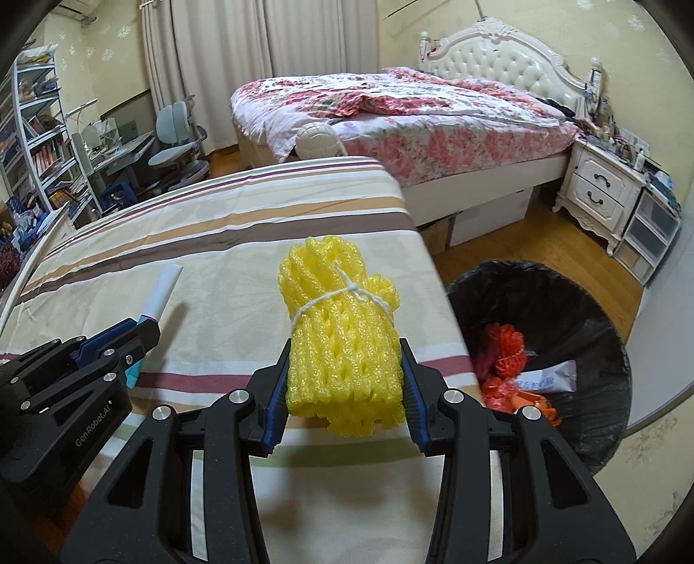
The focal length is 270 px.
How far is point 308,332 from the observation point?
0.093 metres

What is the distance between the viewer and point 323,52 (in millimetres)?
2052

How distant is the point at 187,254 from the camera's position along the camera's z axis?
22.5 centimetres

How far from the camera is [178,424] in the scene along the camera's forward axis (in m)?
0.060

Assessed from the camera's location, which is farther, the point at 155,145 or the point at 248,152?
the point at 155,145

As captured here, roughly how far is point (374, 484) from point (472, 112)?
3.302 ft

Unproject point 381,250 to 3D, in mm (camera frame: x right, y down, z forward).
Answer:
(27, -24, 211)

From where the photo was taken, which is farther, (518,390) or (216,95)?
(216,95)

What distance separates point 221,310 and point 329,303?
0.376ft

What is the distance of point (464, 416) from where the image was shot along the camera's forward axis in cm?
6.5

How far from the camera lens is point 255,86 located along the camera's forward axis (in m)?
1.393

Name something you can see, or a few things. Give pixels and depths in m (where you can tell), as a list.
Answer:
- packet (160,290): 0.152 m
- white wrapper (546,377): 0.252 m
- white nightstand (603,191)
- black liner (564,303): 0.267 m

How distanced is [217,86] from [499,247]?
2732 millimetres

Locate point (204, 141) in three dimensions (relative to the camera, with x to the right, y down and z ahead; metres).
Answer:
(-1.481, -1.434, 2.198)

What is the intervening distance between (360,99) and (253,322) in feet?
2.053

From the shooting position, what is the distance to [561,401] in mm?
223

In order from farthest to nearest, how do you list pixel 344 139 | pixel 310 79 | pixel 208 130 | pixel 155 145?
pixel 208 130
pixel 155 145
pixel 310 79
pixel 344 139

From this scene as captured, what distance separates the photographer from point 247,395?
0.074 metres
